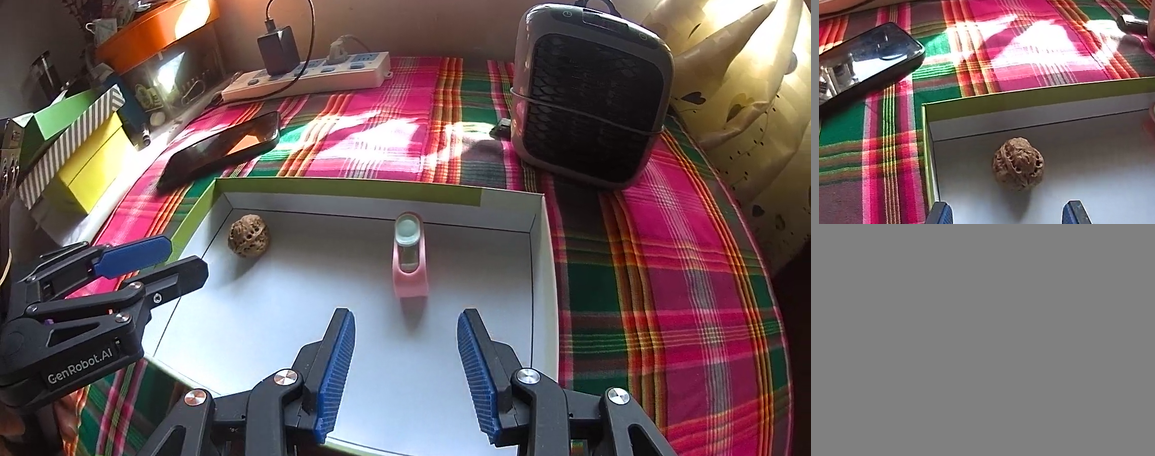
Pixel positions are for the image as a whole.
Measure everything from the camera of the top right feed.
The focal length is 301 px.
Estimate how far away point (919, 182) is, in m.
0.176
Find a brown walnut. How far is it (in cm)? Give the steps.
Pixel: (1017, 165)
Endpoints: (999, 147), (1036, 184)
Apparent span = sqrt((1036 - 999)**2 + (184 - 147)**2) = 52 px
True span ~ 2.9 cm
Distance = focal length * true span / apparent span = 301 * 2.9 / 52 = 16.8 cm
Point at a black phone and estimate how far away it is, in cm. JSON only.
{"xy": [838, 79], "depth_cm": 21.4}
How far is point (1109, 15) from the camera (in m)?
0.326
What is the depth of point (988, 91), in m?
0.226
